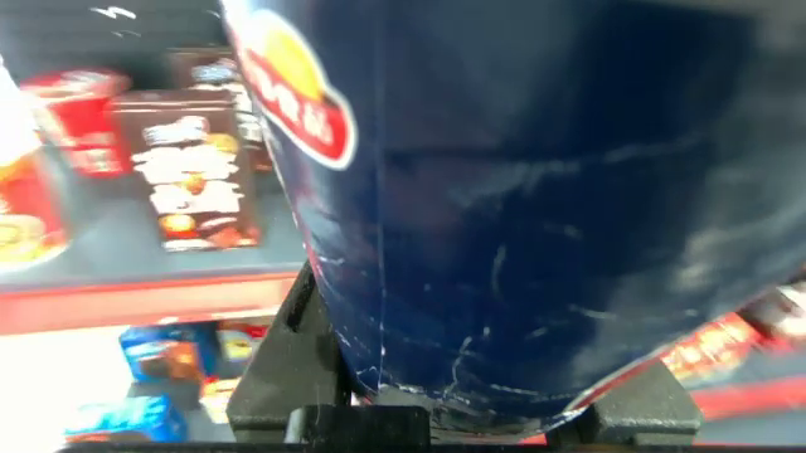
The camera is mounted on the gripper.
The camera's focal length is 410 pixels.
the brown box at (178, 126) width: 9 centimetres
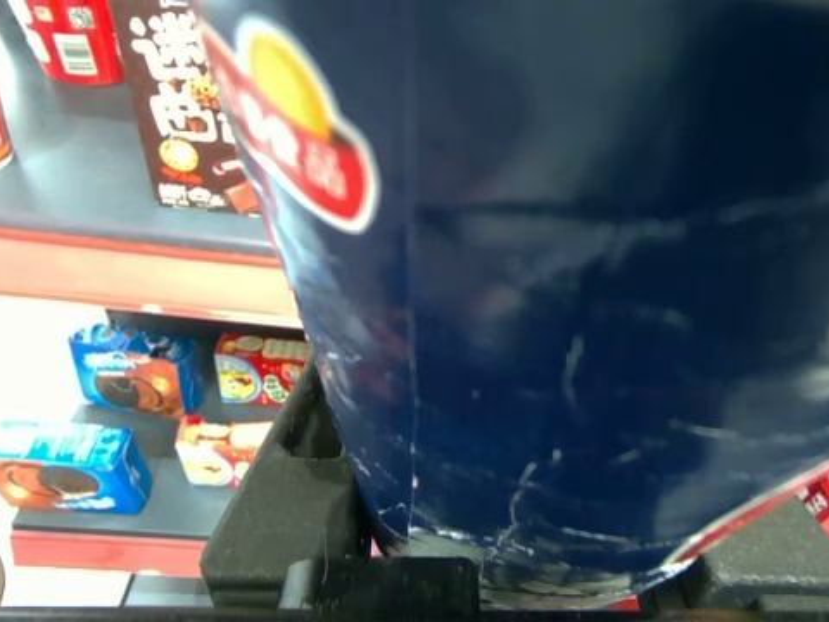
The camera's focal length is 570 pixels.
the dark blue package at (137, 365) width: 9 centimetres
